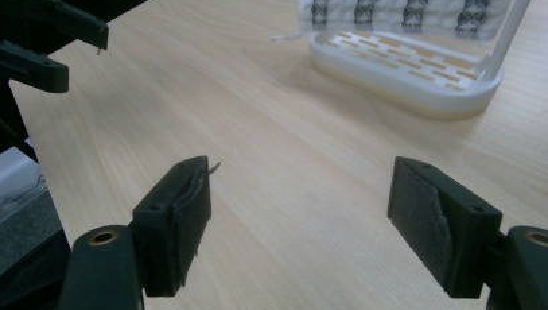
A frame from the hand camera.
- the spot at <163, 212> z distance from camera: 65 mm
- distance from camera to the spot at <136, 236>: 66 mm
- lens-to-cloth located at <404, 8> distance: 197 mm
